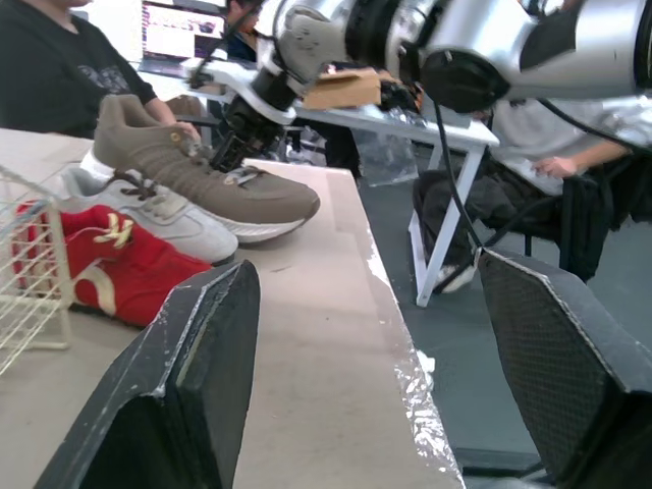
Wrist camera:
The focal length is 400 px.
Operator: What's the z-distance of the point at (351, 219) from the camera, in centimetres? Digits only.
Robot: 51.2
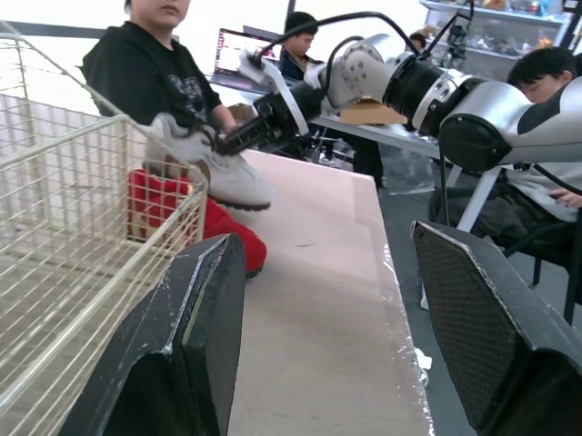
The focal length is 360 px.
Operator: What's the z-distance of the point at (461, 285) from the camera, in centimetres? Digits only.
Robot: 7.3
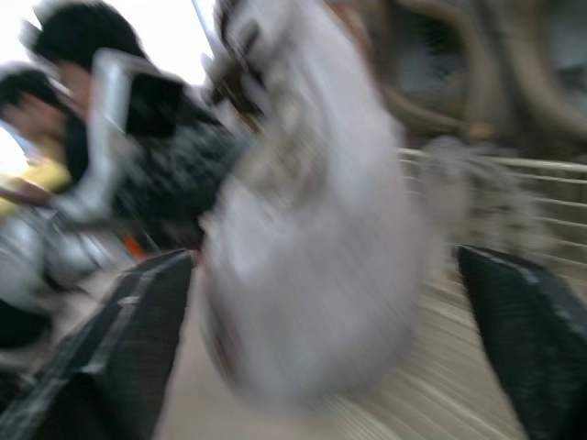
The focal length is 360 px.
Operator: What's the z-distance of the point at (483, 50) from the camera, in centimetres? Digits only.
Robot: 17.8
